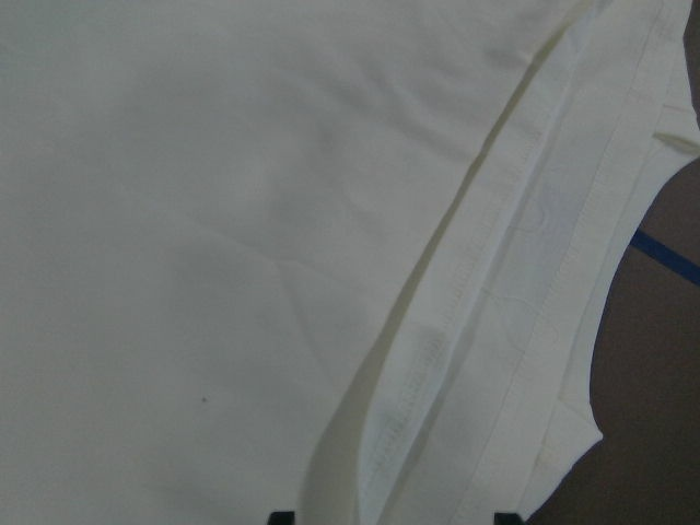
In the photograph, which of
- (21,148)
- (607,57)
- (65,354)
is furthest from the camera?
(607,57)

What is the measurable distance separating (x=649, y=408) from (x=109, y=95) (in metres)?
0.278

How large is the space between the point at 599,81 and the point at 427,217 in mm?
137

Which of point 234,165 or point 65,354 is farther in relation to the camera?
point 234,165

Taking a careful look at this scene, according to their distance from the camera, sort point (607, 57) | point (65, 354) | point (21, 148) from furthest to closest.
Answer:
point (607, 57), point (21, 148), point (65, 354)

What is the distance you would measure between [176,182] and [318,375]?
10.2 cm

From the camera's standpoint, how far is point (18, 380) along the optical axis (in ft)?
0.606

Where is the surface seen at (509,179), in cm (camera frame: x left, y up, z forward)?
(-7.6, 3.9, 24.4)

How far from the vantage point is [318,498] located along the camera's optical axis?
0.192 meters

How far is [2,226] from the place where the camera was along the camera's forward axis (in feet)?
0.656

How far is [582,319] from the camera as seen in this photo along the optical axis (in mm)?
231

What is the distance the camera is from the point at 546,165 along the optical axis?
0.819 ft

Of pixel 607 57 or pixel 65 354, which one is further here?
pixel 607 57

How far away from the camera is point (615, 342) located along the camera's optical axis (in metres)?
0.234

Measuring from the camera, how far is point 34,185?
207 mm

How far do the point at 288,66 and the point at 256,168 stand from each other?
57 millimetres

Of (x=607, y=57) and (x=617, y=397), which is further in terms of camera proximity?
(x=607, y=57)

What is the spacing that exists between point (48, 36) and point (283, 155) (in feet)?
0.389

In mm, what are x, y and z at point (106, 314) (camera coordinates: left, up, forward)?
(95, -21, 197)

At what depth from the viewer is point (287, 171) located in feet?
0.747

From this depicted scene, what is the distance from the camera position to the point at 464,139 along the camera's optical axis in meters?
0.247

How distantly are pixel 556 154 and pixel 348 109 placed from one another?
4.18 inches

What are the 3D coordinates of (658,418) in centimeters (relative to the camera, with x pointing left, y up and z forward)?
(-13.8, -7.1, 22.7)
